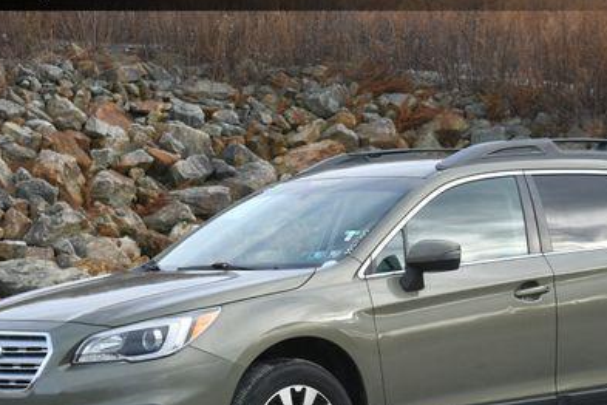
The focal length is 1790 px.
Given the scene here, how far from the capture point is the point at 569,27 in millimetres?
28633

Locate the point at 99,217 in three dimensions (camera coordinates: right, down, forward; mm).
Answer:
(-2586, 188, 22788)

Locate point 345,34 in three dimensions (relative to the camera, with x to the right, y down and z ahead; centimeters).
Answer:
(70, -281, 2999)

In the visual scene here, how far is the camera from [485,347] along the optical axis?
8.89 metres

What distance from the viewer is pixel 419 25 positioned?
2979 centimetres

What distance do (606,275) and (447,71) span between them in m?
19.9

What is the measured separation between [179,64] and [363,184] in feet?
66.9

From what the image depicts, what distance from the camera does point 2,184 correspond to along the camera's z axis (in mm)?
23208

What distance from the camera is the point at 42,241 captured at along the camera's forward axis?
70.8ft

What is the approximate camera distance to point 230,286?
832 centimetres

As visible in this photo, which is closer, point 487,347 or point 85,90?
point 487,347

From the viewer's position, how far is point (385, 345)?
8539mm

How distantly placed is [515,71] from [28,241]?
1026 cm

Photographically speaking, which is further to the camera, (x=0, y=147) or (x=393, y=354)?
(x=0, y=147)

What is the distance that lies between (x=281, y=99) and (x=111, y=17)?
148 inches

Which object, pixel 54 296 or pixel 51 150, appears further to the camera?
pixel 51 150

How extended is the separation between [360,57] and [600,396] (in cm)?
2067

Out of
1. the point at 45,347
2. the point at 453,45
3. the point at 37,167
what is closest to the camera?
the point at 45,347

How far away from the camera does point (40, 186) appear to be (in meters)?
23.1

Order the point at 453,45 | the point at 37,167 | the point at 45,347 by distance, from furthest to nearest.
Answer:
1. the point at 453,45
2. the point at 37,167
3. the point at 45,347

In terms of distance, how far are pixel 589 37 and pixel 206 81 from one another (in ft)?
20.0

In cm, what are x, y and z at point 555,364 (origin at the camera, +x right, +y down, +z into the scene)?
(130, 83, 917)

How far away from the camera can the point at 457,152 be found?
953 cm
